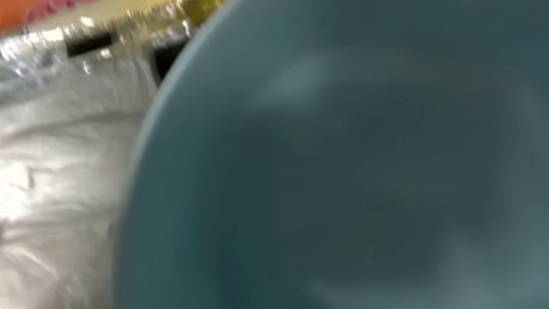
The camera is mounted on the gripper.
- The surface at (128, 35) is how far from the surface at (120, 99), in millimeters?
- 13 millimeters
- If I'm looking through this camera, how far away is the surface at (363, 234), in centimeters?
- 11.9 centimeters
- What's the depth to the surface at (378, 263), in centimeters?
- 12.0 centimeters
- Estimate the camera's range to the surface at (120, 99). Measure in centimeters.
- 10.2 centimeters
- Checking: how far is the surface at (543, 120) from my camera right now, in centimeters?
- 12.4 centimeters
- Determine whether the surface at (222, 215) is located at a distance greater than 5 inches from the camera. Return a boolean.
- false
